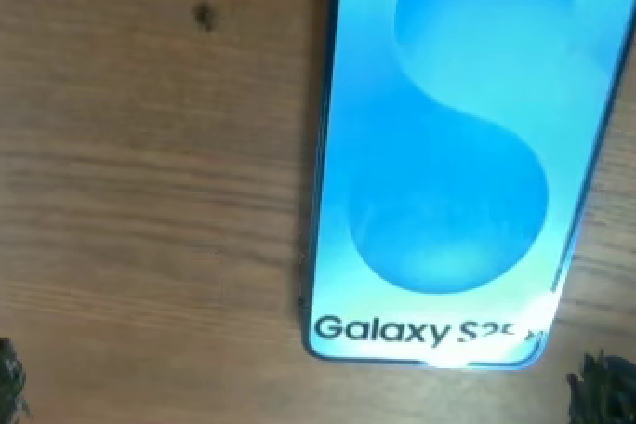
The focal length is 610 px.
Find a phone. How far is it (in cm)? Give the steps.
Pixel: (477, 114)
Endpoints: (324, 80), (611, 107)
Apparent size = sqrt((611 - 324)^2 + (107 - 80)^2) = 288 px
Real size: about 7.6 cm
Depth = focal length * real size / apparent size = 610 * 7.6 / 288 = 16.1 cm
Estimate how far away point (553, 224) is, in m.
0.172
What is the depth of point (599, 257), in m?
0.189
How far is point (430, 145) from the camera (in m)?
0.162
